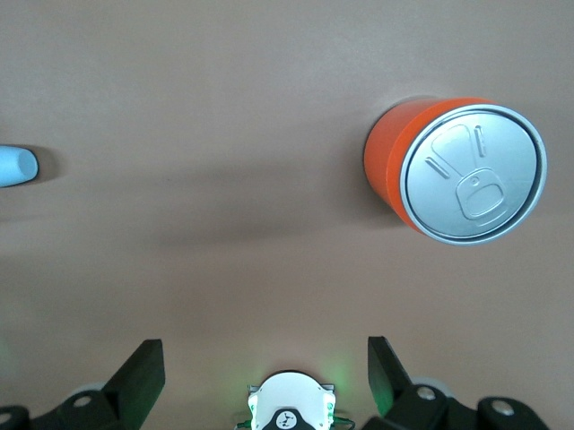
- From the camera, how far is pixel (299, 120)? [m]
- Roughly 0.580m.
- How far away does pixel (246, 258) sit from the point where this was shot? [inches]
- That's 26.0in.
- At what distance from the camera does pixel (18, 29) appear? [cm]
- 55.1cm, roughly.
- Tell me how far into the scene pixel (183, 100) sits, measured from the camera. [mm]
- Estimated at 577mm.
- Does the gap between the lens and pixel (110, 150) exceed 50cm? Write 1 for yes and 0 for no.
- 1
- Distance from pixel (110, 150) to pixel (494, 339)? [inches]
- Somewhere around 32.2in.
